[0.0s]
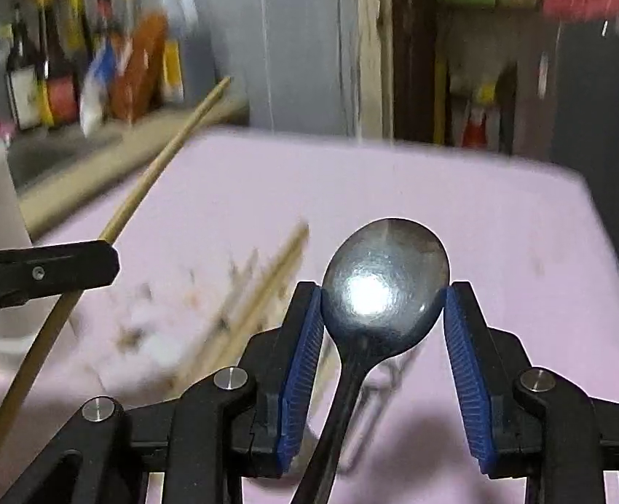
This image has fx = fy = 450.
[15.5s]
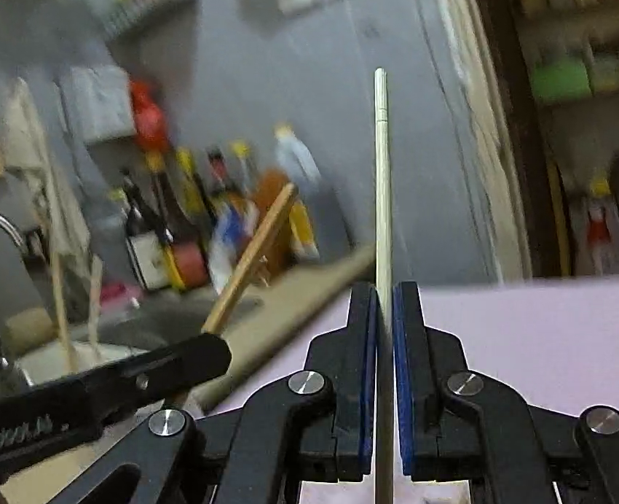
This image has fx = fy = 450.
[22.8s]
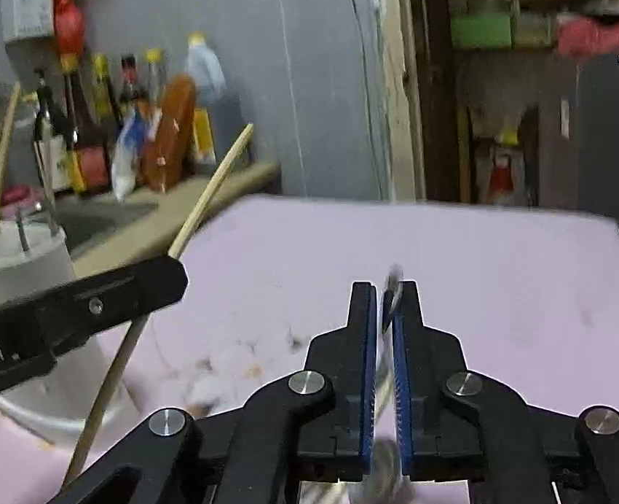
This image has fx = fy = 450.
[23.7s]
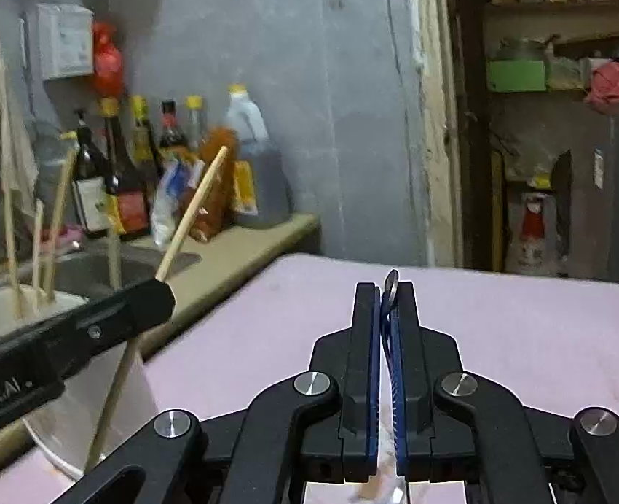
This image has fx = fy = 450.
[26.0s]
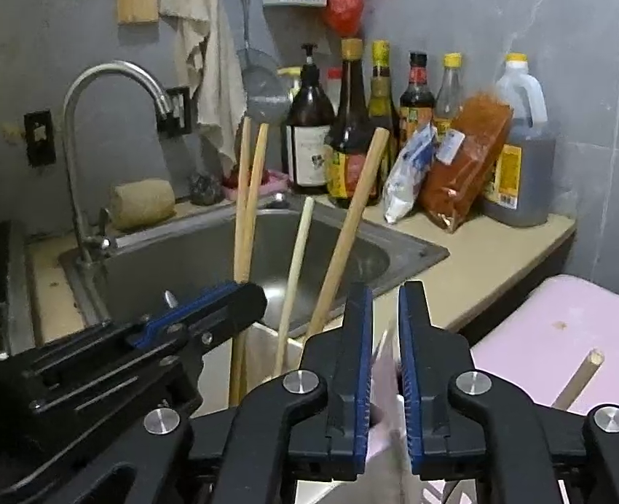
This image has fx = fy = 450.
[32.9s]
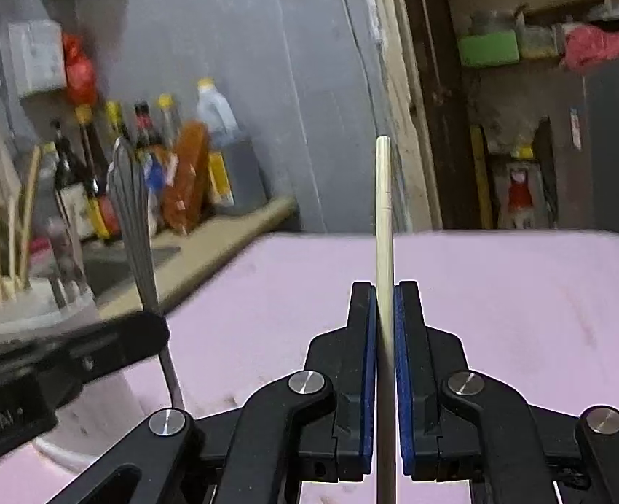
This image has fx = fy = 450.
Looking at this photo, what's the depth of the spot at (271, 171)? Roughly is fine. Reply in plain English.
I'd say 851 millimeters.
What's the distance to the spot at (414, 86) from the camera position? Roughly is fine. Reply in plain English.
Somewhere near 704 millimeters.
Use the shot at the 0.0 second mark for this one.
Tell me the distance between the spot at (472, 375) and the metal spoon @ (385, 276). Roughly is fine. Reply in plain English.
They're about 43 millimeters apart.
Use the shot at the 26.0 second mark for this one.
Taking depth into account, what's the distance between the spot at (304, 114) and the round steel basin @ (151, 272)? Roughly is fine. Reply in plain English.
~364 millimeters
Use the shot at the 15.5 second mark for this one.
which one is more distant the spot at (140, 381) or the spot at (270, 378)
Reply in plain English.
The farther one is the spot at (270, 378).
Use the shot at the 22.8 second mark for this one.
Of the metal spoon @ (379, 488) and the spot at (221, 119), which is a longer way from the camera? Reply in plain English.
The spot at (221, 119) is further away.
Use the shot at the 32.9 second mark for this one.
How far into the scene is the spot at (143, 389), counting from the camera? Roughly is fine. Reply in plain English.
Maybe 370 millimeters.
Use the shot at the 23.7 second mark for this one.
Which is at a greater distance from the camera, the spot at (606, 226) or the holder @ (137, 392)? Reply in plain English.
Probably the spot at (606, 226).
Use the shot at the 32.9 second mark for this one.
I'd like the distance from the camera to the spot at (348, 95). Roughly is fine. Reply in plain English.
It's roughly 729 millimeters from the lens.
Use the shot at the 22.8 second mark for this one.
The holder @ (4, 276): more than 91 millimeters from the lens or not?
yes
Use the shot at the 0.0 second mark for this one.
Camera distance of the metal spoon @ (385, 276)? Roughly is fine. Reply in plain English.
About 121 millimeters.
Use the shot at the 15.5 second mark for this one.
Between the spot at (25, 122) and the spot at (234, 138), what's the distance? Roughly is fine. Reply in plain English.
Roughly 450 millimeters in a straight line.
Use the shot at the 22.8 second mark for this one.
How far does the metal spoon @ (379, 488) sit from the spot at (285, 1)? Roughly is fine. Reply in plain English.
The distance is about 731 millimeters.
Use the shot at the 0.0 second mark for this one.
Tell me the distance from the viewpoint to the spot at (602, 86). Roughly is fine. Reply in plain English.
Close to 826 millimeters.
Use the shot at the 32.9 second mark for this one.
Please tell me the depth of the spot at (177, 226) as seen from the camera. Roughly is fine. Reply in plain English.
It's 786 millimeters away.
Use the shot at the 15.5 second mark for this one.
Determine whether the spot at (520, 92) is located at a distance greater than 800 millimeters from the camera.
yes
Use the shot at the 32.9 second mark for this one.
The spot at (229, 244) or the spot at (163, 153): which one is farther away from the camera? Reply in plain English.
Farther: the spot at (163, 153)
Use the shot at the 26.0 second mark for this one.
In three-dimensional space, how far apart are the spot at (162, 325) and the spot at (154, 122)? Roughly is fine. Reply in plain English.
My estimate is 616 millimeters.
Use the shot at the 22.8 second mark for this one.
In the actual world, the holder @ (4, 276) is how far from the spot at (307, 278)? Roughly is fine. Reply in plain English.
Around 262 millimeters, point to point.
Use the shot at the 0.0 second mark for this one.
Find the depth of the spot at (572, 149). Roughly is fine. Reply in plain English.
It's about 928 millimeters away.
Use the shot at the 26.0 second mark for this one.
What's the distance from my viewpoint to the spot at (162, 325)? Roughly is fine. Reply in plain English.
I'd say 179 millimeters.
